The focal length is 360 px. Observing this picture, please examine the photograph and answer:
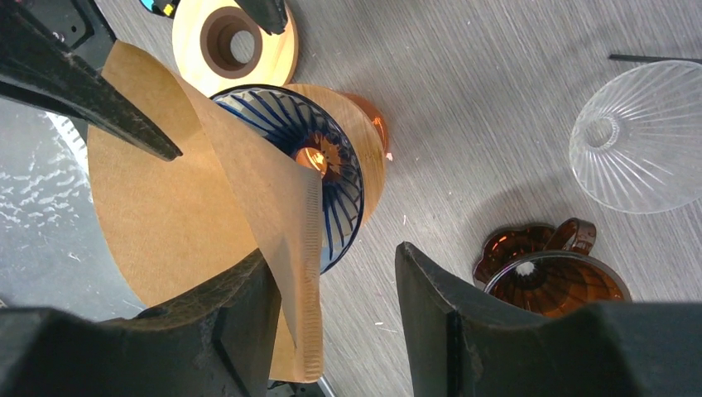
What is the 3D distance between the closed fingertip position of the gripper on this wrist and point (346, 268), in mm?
243

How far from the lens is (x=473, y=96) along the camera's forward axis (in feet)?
1.028

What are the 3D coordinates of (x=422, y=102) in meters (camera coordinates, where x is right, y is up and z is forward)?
(0.069, 0.091, 0.324)

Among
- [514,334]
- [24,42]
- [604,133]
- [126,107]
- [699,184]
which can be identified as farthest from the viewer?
[604,133]

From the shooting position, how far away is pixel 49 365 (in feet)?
0.116

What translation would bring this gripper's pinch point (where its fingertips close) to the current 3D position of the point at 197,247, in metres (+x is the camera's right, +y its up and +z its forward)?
(-0.059, -0.001, 0.000)

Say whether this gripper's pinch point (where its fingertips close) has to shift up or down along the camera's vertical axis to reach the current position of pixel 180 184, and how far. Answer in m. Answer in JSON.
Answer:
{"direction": "up", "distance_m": 0.025}

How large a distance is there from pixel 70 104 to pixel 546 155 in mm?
332

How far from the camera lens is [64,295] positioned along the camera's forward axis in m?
0.484

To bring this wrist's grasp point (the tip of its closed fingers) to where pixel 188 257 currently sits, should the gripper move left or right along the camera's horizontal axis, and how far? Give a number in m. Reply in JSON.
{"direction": "left", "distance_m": 0.063}

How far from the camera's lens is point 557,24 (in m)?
0.285

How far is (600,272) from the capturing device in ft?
0.833

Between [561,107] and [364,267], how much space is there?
0.236 meters

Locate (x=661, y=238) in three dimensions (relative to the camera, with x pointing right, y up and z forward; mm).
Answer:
(277, -31, 312)

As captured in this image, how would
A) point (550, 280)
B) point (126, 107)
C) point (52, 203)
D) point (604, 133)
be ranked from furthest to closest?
point (52, 203) > point (550, 280) > point (604, 133) > point (126, 107)

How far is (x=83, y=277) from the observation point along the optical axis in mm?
467

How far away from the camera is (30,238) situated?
46.8 centimetres

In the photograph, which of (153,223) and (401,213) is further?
(401,213)

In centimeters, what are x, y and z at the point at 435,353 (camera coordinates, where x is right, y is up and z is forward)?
(2.1, -3.5, 8.3)

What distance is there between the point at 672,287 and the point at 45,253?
709mm

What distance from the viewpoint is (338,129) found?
14.9 centimetres

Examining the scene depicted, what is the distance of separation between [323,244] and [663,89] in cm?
28.7

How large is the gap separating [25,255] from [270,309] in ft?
1.788

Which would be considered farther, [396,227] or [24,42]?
[396,227]

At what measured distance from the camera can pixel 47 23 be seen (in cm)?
37.3

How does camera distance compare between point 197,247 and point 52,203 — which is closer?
point 197,247

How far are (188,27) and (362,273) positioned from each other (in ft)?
0.956
